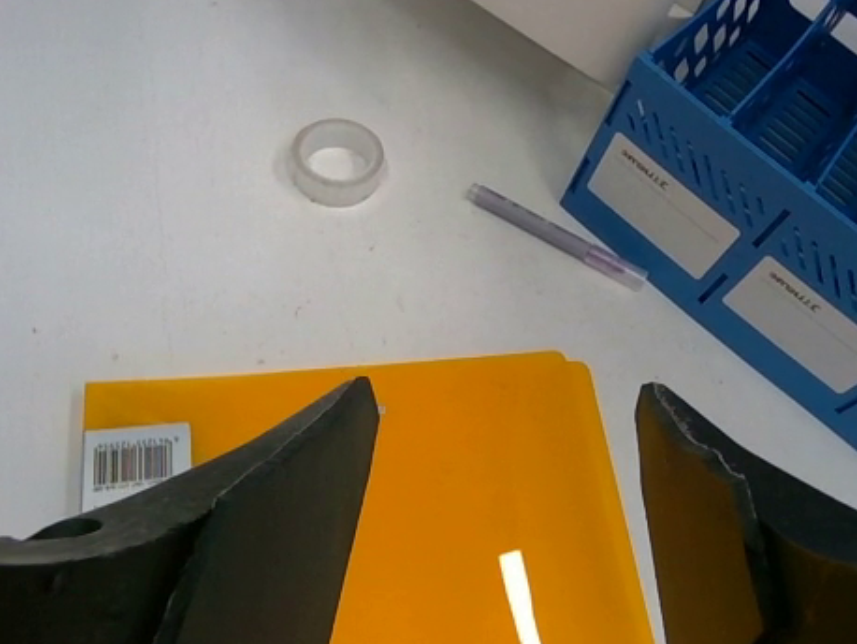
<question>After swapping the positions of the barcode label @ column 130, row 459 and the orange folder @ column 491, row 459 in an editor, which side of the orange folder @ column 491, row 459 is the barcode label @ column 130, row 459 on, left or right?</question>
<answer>right</answer>
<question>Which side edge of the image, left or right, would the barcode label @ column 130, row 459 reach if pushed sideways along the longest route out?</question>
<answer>right</answer>
